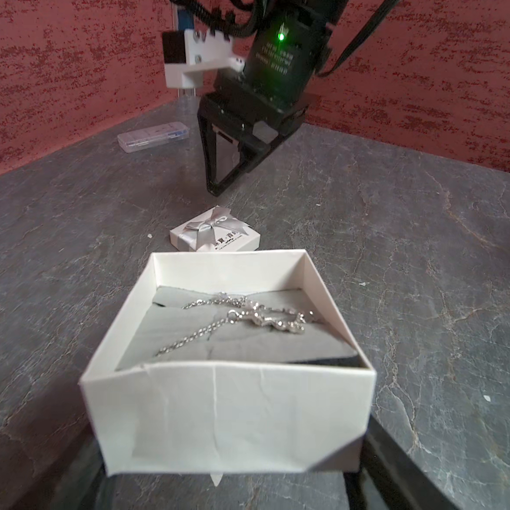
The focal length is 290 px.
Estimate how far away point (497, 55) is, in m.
0.472
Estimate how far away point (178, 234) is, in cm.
33.0
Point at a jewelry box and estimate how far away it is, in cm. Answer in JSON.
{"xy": [221, 417], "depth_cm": 7.1}
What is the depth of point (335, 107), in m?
0.632
